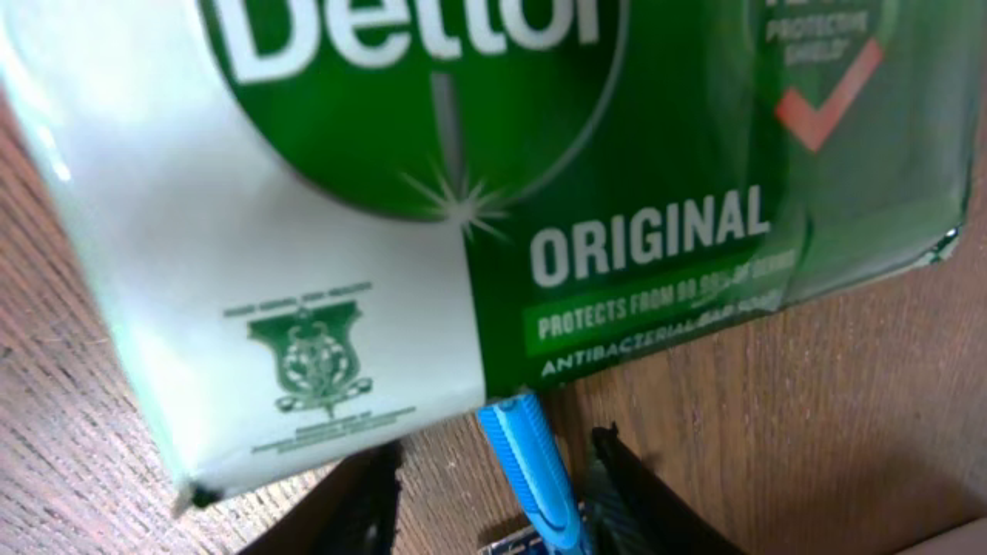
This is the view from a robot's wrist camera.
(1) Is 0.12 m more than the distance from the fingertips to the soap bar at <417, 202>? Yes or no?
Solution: Yes.
